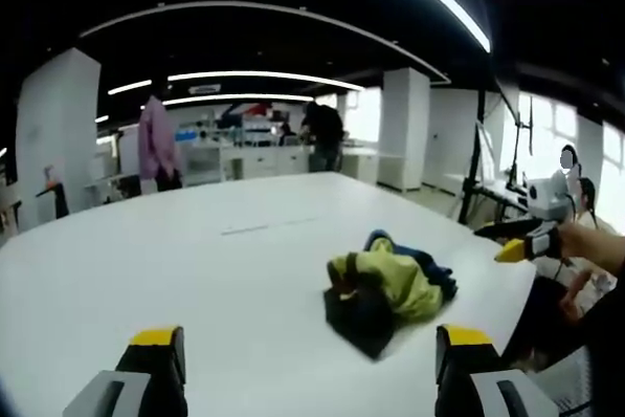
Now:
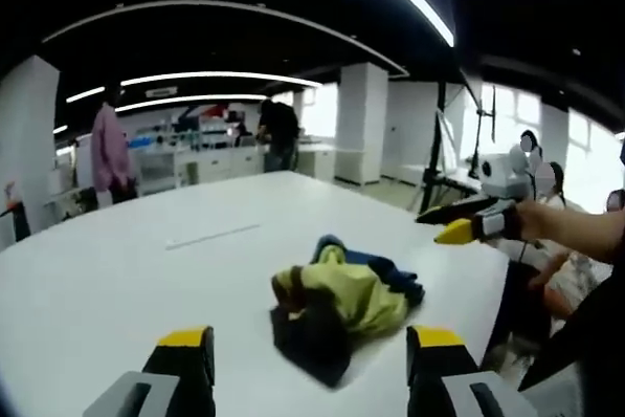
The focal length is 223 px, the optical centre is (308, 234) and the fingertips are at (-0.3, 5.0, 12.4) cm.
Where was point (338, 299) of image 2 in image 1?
[387, 282]
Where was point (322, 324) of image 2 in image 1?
[372, 302]
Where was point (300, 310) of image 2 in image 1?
[352, 291]
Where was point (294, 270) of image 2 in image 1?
[350, 256]
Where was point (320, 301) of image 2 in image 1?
[370, 284]
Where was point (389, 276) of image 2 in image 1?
[429, 269]
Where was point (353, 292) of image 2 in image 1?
[399, 277]
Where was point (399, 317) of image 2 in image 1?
[434, 306]
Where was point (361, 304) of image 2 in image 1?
[405, 288]
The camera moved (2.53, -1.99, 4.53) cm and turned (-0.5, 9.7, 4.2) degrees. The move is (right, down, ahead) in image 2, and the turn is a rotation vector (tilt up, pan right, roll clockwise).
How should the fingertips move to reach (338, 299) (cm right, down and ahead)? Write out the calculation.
Same point in image 1: (387, 282)
Lens distortion: small
With the camera's turn undone = (387, 282) rotated by (0.5, -9.7, -4.2) degrees = (350, 274)
Parallax in y = 274 - 299 = -25 px
Pixels from centre = 274 - 234 = 40 px
Depth = (focal length × move down - pixels from centre × move ahead) / parallax = (223 × (-1.99) - 40 × 4.53) / (-25) = (-443.77 - 181.2) / (-25) = -624.97 / (-25) = 25.0 cm
Right of the camera ≈ 3.5 cm
Down from the camera ≈ 7.6 cm
From the fingertips = (right, down, depth) - fingertips = (3.5, 7.6, 25.0) - (-0.3, 5.0, 12.4) = (3.8, 2.6, 12.6) cm
Between the fingers? no
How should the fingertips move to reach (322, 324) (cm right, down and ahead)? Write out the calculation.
Same point in image 1: (372, 302)
Lens distortion: small
With the camera's turn undone = (372, 302) rotated by (0.5, -9.7, -4.2) degrees = (337, 294)
Parallax in y = 294 - 324 = -30 px
Pixels from centre = 294 - 234 = 60 px
Depth = (focal length × move down - pixels from centre × move ahead) / parallax = (223 × (-1.99) - 60 × 4.53) / (-30) = (-443.77 - 271.8) / (-30) = -715.57 / (-30) = 23.9 cm
Right of the camera ≈ 1.7 cm
Down from the camera ≈ 10.2 cm
From the fingertips = (right, down, depth) - fingertips = (1.7, 10.2, 23.9) - (-0.3, 5.0, 12.4) = (2.0, 5.2, 11.5) cm
Between the fingers? no
